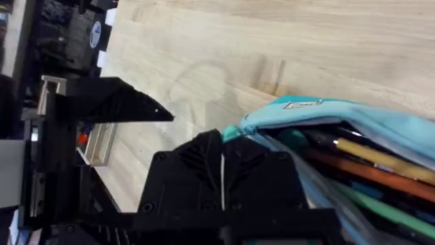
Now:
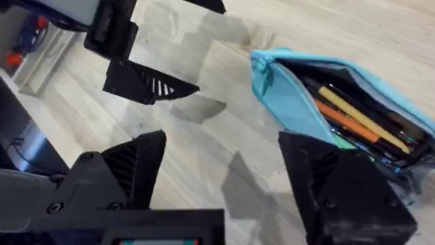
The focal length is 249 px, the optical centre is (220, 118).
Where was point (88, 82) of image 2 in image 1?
[135, 147]
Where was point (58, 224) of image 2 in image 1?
on the gripper
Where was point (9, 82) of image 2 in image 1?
[84, 158]
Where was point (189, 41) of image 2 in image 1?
[203, 90]
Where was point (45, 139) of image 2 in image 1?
hidden
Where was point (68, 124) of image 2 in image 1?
[128, 188]
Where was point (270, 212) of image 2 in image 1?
out of view
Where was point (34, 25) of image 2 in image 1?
hidden
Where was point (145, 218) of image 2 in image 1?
on the gripper
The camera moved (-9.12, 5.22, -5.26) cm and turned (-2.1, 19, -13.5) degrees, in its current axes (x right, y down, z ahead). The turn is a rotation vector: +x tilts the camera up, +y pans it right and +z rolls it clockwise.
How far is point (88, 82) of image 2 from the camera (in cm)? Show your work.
In image 1: (135, 147)
Lens distortion: small
With the camera's turn undone = (135, 147) rotated by (2.1, -19, 13.5) degrees = (23, 107)
Parallax in x = 23 - 88 = -65 px
Pixels from centre = 23 - 220 = -197 px
Depth = (focal length * move right - pixels from centre * move ahead) / parallax = (249 * (-9.12) - (-197) * (-5.26)) / (-65) = (-2270.88 - 1036.22) / (-65) = -3307.1 / (-65) = 50.9 cm
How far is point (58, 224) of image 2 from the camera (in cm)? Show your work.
In image 1: it moves with the camera, so can't triangulate
Estimated depth ≈ 10.1 cm
